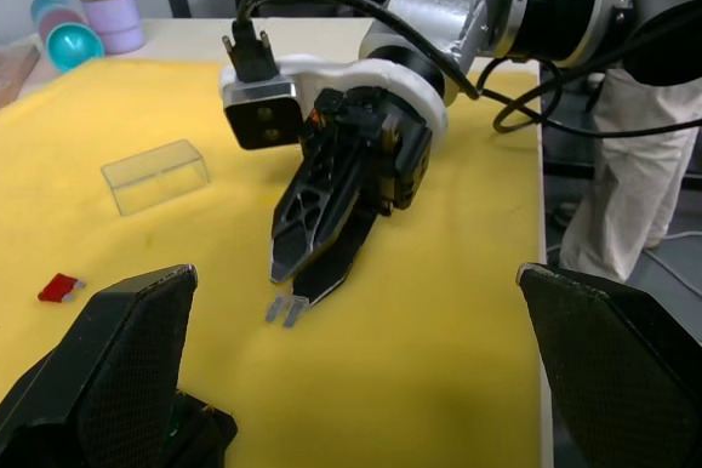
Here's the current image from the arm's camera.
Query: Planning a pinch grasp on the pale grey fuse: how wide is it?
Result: Looks like 1.7 cm.
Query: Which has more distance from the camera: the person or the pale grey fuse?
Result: The person, it's more distant.
